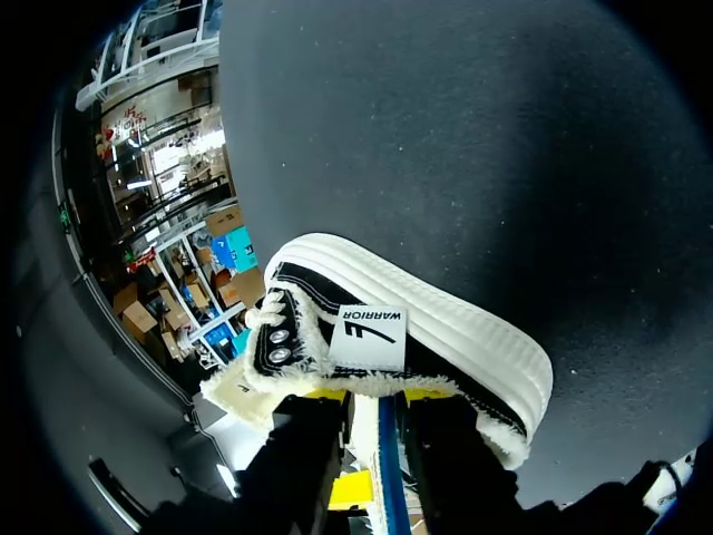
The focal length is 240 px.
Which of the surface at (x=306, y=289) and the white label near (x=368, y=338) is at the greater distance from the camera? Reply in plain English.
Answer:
Looks like the surface at (x=306, y=289).
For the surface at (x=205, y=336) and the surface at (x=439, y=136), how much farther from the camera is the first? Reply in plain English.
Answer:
2214 mm more distance.
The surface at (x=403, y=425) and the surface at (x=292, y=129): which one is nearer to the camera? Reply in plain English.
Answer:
The surface at (x=403, y=425) is closer to the camera.
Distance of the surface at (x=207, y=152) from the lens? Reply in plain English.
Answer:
It's 2922 mm away.
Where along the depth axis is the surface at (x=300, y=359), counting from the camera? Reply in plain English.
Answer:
I'd say 95 mm.
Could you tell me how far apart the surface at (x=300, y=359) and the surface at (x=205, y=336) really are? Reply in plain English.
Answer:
I get 3039 mm.
